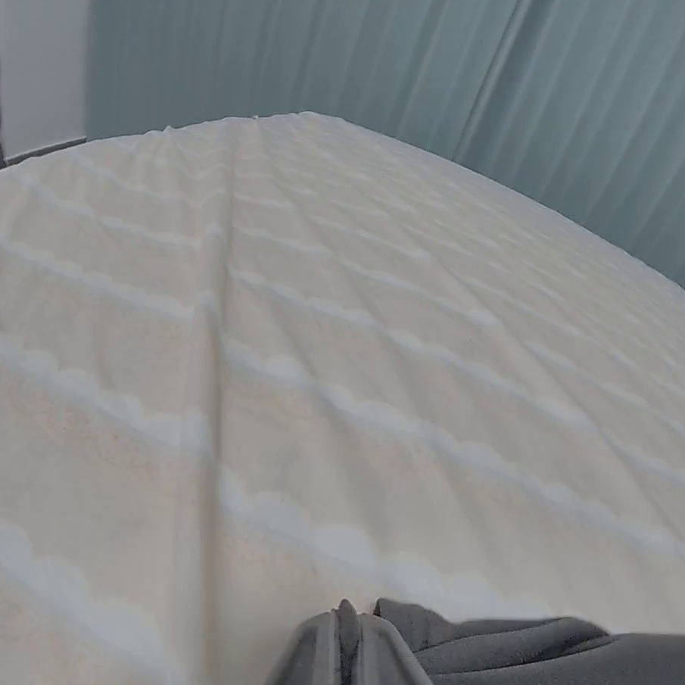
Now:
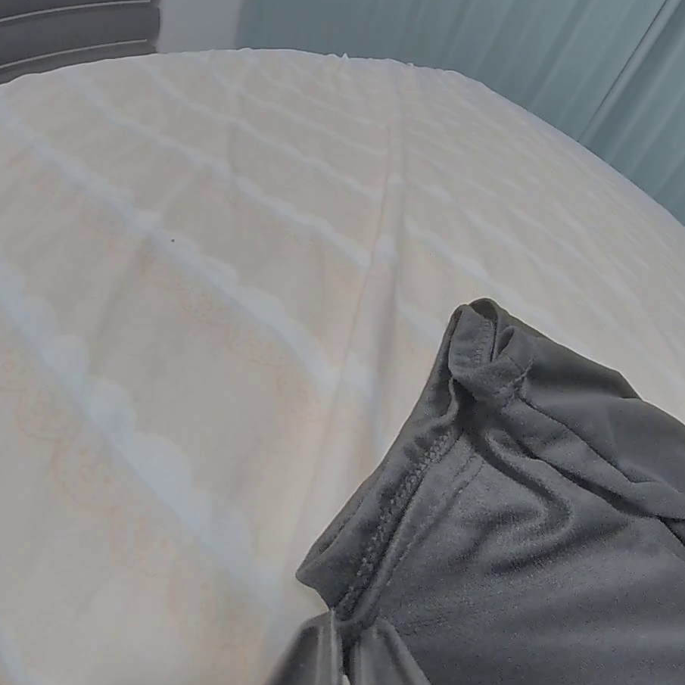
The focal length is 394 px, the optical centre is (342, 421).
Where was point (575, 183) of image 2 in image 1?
[468, 227]
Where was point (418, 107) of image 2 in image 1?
[259, 179]
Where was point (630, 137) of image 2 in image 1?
[508, 137]
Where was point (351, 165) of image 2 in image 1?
[136, 360]
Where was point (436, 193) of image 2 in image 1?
[277, 366]
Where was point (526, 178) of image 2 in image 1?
[409, 251]
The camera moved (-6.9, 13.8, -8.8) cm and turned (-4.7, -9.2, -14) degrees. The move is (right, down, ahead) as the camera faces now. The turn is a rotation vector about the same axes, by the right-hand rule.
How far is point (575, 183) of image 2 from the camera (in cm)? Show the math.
In image 1: (468, 227)
Lens distortion: too large to triangulate
Estimated depth ≈ 50.8 cm
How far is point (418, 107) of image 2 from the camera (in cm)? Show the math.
In image 1: (259, 179)
Lens distortion: too large to triangulate
Estimated depth ≈ 47.0 cm
